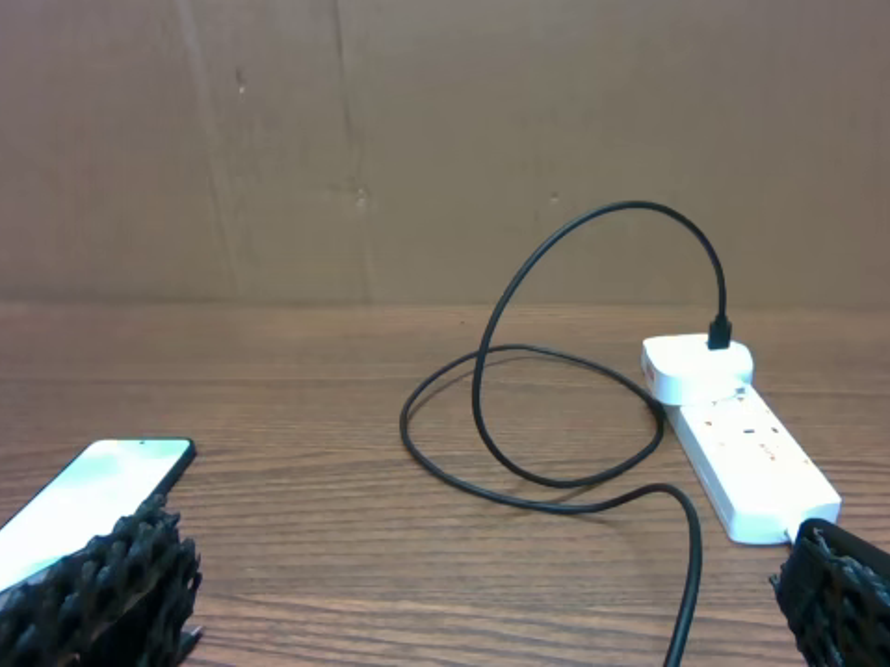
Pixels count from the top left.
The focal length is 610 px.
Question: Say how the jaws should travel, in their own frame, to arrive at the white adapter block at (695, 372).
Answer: 5.0 inches to the right, 4.7 inches down, 11.0 inches forward.

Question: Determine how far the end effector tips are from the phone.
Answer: 15.1 inches.

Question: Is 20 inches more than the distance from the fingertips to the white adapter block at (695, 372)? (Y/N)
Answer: Y.

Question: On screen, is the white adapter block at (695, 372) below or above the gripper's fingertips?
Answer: Above.

